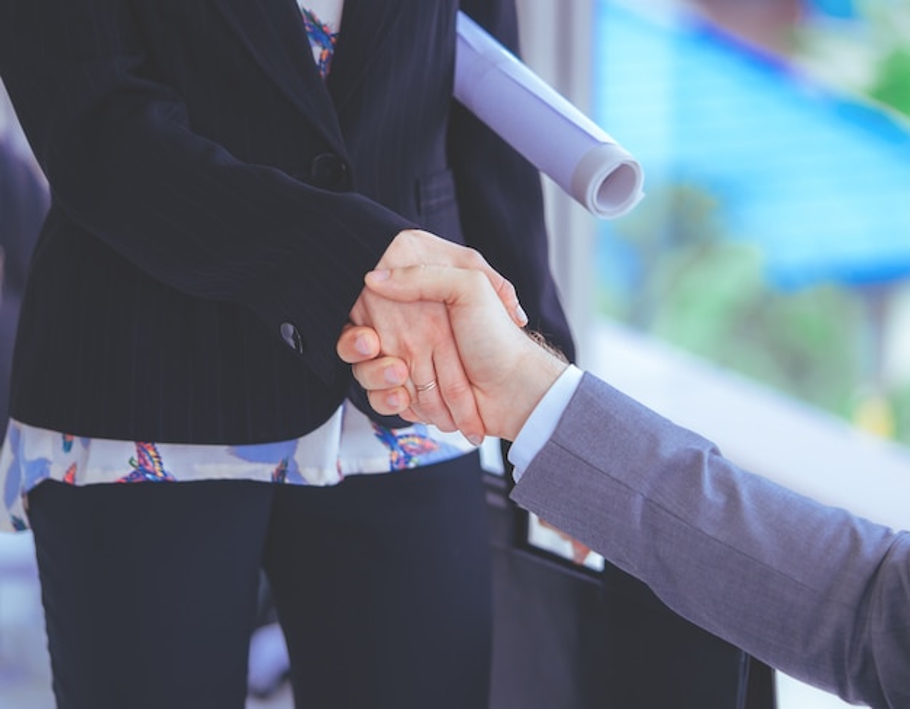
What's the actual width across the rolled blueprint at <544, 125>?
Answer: around 0.06 m
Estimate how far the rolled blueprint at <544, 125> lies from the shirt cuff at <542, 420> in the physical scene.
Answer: around 0.35 m
